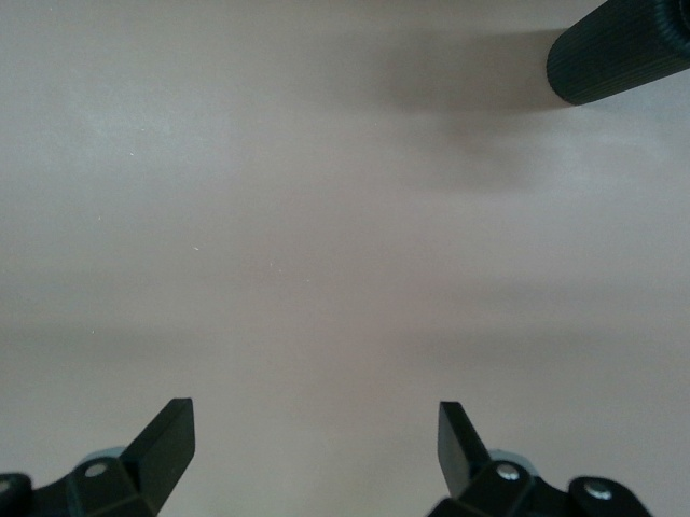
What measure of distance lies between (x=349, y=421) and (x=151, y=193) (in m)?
0.42

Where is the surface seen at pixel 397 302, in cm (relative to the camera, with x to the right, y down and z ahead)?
(6.8, 5.8, 57.5)

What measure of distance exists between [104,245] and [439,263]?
0.45 metres

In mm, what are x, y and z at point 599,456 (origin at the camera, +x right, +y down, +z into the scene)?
(382, 297, 626)

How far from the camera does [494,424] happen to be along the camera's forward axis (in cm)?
61.2

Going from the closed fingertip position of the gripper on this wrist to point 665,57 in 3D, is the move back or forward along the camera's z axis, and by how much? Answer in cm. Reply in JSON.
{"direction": "forward", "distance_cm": 18.7}

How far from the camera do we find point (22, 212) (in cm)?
54.1

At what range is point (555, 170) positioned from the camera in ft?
1.80

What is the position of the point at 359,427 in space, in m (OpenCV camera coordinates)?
(0.017, 0.244, 0.607)

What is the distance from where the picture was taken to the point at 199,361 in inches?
22.98

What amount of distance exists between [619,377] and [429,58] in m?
0.52

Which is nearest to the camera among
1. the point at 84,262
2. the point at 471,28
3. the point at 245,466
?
the point at 471,28

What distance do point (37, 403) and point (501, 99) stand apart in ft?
2.50

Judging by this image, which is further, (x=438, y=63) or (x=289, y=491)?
(x=289, y=491)

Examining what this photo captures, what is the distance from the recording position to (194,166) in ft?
1.76

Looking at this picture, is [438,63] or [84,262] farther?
[84,262]

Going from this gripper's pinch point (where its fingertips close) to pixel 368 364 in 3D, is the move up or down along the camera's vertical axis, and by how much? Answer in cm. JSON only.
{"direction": "down", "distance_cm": 8.8}

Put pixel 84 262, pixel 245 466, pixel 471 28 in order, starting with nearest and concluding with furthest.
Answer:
pixel 471 28 → pixel 84 262 → pixel 245 466

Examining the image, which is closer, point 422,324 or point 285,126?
point 285,126

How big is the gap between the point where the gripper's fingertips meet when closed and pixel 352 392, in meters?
0.45

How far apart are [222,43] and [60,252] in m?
0.35

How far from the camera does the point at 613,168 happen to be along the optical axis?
0.55m

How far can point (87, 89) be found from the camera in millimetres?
516

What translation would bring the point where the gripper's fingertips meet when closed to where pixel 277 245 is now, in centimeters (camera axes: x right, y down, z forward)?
(-8.3, -8.0, 39.3)

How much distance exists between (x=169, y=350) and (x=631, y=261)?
0.65m

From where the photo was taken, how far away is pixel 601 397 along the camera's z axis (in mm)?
609

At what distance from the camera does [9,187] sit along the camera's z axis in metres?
0.54
